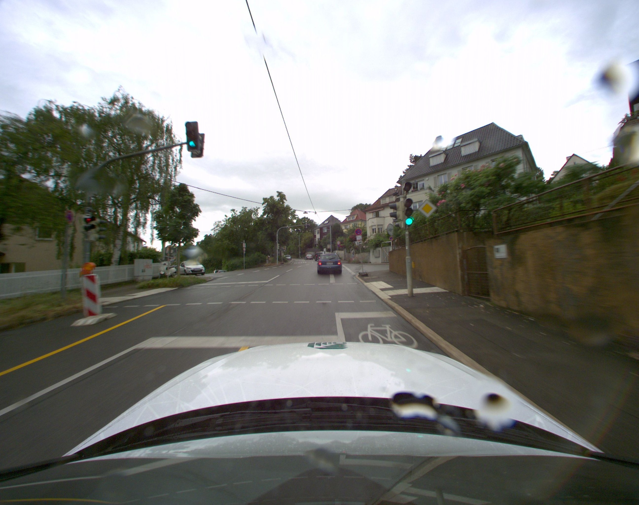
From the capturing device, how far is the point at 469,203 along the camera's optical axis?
789 centimetres

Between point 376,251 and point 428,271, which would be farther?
point 376,251

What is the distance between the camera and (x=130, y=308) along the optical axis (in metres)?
7.44

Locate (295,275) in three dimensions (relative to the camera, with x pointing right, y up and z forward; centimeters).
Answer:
(-190, -158, 1578)

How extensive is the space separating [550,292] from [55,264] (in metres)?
29.1

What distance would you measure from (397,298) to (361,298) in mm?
1183

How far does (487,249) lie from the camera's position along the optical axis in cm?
602

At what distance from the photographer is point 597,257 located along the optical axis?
358cm

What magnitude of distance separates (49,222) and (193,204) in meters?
7.69

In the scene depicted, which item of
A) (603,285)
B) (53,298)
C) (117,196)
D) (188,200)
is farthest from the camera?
(117,196)

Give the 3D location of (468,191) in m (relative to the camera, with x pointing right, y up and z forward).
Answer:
(4.02, 1.63, 6.65)

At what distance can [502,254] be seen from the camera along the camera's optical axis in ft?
18.0

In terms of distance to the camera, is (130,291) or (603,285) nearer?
(603,285)

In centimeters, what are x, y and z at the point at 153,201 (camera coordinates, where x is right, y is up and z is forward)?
(-1123, 325, 1571)

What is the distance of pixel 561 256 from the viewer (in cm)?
415

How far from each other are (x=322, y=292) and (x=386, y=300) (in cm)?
268

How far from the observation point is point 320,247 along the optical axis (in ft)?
243

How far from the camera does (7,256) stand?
701 inches

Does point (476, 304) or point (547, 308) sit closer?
point (547, 308)

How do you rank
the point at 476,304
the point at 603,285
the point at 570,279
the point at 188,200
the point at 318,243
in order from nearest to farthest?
the point at 603,285
the point at 570,279
the point at 476,304
the point at 188,200
the point at 318,243

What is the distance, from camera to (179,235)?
43.4ft

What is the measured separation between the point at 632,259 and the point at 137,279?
1948 centimetres

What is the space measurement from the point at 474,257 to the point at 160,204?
675 inches
